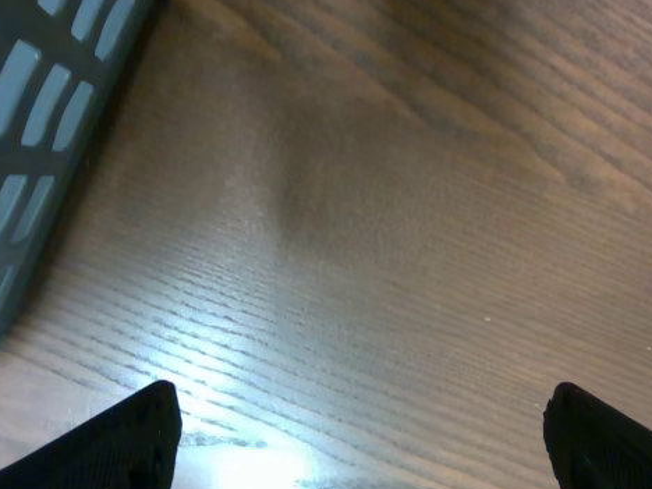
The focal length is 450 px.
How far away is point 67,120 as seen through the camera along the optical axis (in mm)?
165

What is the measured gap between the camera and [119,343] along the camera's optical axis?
228 millimetres

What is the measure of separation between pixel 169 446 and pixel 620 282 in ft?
0.814

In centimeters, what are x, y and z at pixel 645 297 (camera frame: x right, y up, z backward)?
(18.3, -3.0, -24.4)

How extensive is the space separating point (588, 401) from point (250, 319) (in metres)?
0.175

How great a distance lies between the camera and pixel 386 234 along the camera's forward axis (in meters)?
0.232

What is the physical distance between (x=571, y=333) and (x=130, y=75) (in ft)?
0.866

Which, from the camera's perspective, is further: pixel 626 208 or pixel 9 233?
pixel 626 208

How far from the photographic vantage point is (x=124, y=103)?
21.9cm

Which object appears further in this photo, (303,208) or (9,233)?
(303,208)

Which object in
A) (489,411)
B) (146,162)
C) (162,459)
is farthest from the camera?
(489,411)

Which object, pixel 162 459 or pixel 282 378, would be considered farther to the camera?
pixel 282 378

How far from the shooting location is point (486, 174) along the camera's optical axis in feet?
0.764

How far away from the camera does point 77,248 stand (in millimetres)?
223

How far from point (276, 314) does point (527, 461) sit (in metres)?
0.165

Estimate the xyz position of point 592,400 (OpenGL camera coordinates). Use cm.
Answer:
(4.9, -2.9, -7.9)

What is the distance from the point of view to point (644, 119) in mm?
236

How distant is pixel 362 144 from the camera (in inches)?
8.97

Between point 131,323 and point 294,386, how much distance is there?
0.086 meters

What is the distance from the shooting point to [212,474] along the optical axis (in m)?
0.235

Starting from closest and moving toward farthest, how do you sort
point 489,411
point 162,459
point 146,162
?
point 162,459
point 146,162
point 489,411

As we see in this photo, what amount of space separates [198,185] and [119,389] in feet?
0.353

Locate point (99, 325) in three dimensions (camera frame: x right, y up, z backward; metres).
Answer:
(-0.109, -0.039, -0.226)
